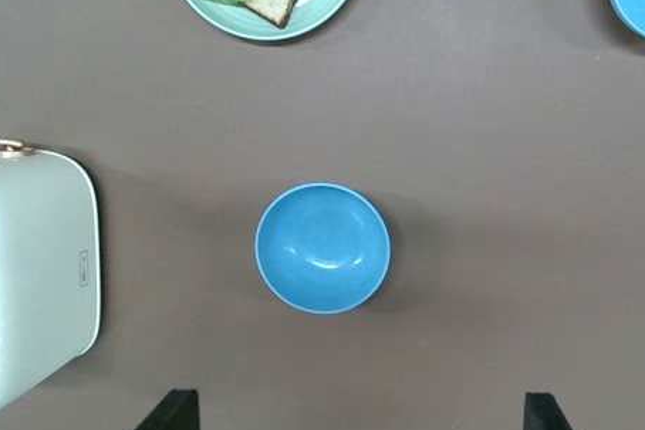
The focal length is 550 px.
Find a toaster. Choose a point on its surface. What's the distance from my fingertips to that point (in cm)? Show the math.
Where the fingertips would meet: pixel (364, 404), depth ≈ 16.4 cm
Toaster: pixel (20, 274), depth ≈ 47.9 cm
Forward = object depth - fingertip depth = 47.9 - 16.4 = 31.5 cm
Right of the fingertips ≈ -32.2 cm
Down from the fingertips ≈ 0.7 cm
Total distance = √(forward² + right² + down²) = √(31.5² + (-32.2)² + 0.7²) = 45.1 cm
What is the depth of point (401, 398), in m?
0.63
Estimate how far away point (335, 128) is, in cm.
57.6
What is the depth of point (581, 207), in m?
0.58
